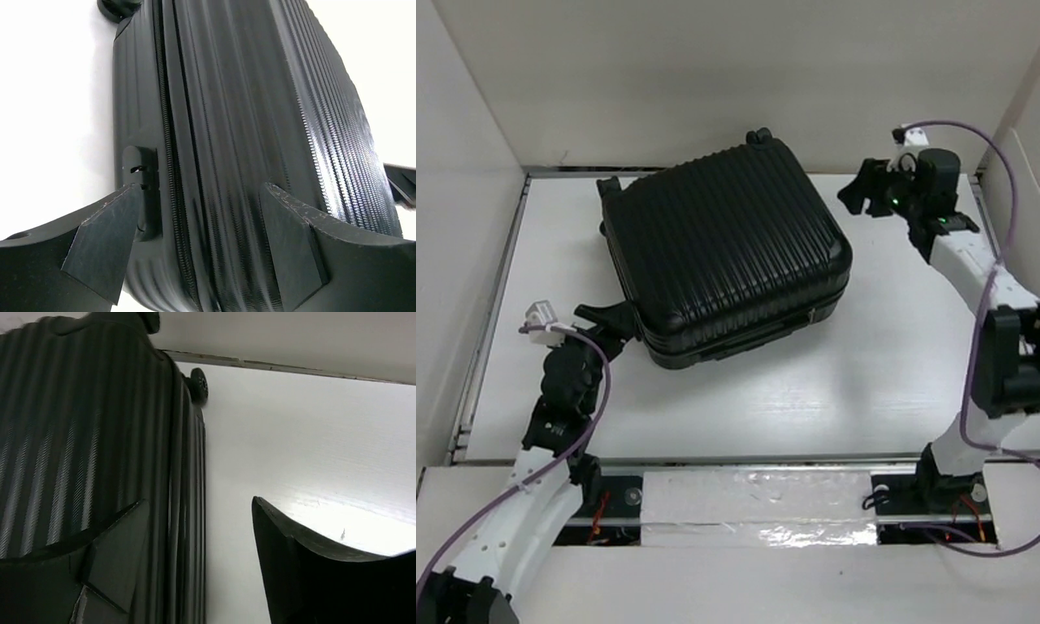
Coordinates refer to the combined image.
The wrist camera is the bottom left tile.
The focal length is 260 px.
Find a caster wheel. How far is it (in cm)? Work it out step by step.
Location: (198, 385)
Edges: (191, 370), (204, 404)
Span in the image = sqrt((204 - 191)^2 + (404 - 370)^2) = 36 px
Actual span: about 5.3 cm
Depth = focal length * actual span / span in the image = 260 * 5.3 / 36 = 38.3 cm
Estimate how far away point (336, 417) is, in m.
0.361
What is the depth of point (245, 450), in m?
0.374
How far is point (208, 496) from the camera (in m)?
0.364
